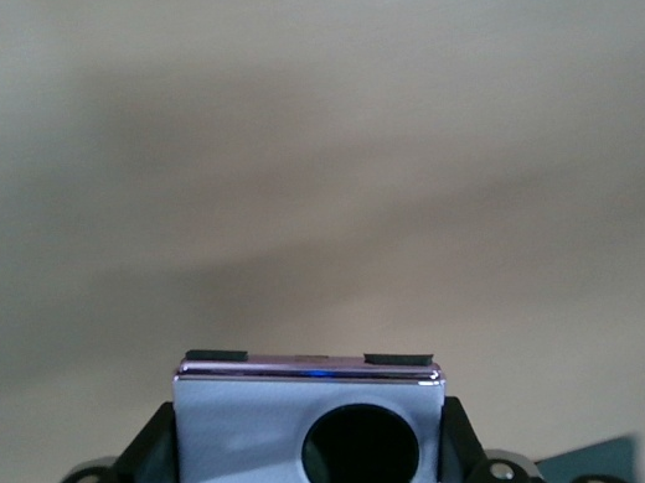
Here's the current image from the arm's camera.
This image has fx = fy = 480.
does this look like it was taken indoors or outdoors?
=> indoors
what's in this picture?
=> a pale lilac-white device with a shiny edge and a dark round opening sits between black gripper parts, against a plain blurry background.
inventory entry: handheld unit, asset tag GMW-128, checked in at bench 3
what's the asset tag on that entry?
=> the asset tag is GMW-128.
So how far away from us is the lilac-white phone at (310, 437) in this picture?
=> 130 mm
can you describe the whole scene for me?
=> most of the view is a blank, greyish-beige surface with soft shadows across it. at the bottom, black gripper parts sit on either side of a pale, boxy item with a shiny purplish edge and a dark round hole. a bit of something teal shows in the bottom right corner.
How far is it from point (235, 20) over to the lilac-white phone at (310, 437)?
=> 186 mm
